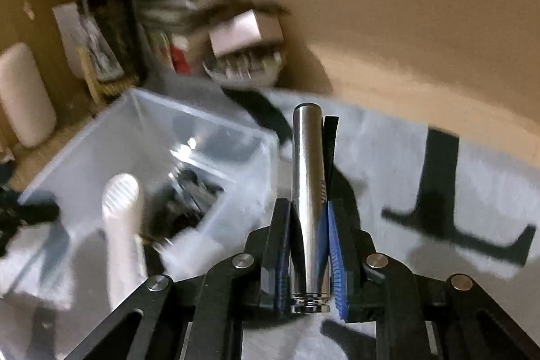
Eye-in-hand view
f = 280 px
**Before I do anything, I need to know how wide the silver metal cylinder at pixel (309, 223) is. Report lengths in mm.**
roughly 14 mm

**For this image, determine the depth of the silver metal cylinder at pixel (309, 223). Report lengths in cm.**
I'd estimate 10.8 cm.

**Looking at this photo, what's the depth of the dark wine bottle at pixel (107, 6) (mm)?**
225 mm, roughly.

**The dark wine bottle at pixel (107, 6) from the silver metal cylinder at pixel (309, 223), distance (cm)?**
Straight line: 31.5 cm.

